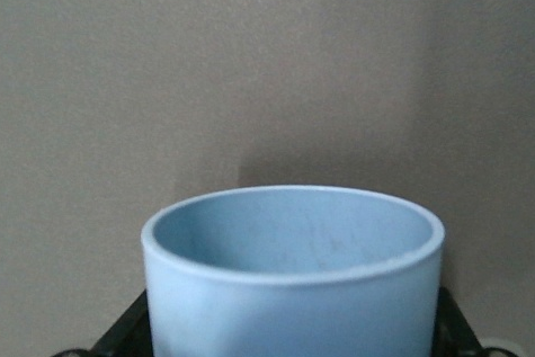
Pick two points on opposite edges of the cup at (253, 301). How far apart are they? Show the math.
Actual size ≈ 7.5 cm
Opposite edges: (149, 301), (436, 301)
Size in the image = 436 - 149 = 287 px
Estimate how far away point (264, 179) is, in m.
0.158
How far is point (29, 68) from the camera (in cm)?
16.4
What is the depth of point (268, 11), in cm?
15.8
